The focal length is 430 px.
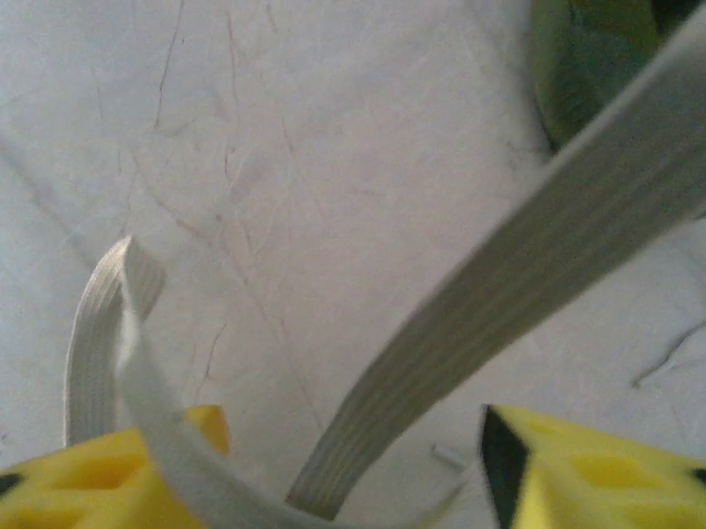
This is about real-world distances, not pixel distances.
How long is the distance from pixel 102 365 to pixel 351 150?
0.105 metres

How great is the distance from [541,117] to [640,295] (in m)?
0.080

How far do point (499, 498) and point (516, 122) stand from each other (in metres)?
0.144

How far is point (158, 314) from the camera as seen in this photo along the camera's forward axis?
0.128 meters

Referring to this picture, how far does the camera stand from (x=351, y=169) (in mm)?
155

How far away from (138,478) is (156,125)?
11.7 cm

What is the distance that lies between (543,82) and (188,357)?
0.526ft

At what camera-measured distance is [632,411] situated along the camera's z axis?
0.153m

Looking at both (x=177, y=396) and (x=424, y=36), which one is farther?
(x=424, y=36)

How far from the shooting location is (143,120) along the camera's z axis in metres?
0.143

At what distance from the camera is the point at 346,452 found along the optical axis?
0.371 ft

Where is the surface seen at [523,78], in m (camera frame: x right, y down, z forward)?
(0.075, -0.080, 0.184)

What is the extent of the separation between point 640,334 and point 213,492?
0.519 feet

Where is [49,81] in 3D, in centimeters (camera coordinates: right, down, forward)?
(-9.7, -6.0, 14.0)

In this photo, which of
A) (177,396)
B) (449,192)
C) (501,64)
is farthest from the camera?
(501,64)

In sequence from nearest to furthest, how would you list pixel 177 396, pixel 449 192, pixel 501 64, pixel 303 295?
pixel 177 396 → pixel 303 295 → pixel 449 192 → pixel 501 64

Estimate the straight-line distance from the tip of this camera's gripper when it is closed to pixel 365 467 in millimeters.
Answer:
35

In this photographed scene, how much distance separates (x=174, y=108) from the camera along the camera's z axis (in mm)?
146

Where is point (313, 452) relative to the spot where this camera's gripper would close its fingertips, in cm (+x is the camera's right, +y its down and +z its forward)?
(-1.1, 1.9, 3.3)

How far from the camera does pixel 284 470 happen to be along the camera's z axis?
0.408 feet

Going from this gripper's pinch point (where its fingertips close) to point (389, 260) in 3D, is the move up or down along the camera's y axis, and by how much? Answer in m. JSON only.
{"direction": "up", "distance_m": 0.037}

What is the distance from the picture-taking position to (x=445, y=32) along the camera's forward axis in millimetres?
181

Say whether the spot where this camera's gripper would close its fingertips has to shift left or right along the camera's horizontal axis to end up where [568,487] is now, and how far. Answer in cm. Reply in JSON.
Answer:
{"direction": "right", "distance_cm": 3.0}

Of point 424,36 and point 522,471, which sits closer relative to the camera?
point 522,471

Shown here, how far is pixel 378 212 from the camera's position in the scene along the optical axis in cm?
15.3

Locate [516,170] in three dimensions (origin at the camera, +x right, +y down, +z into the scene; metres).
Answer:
(0.067, -0.038, 0.170)
